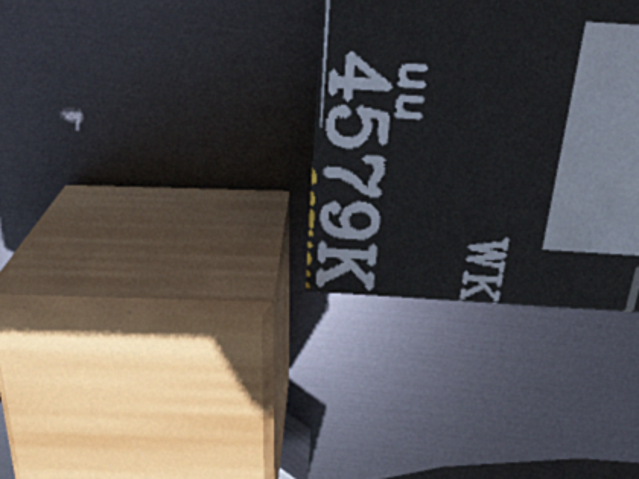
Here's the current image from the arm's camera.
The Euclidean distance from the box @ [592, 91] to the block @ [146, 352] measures 5.8 centimeters.
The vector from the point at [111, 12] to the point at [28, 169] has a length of 2.7 centimeters.
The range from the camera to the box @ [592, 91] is 9.2 centimeters.
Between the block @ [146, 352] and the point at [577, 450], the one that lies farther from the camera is the point at [577, 450].
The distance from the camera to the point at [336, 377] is 13.6 centimeters.
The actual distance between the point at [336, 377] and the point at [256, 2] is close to 6.2 centimeters.
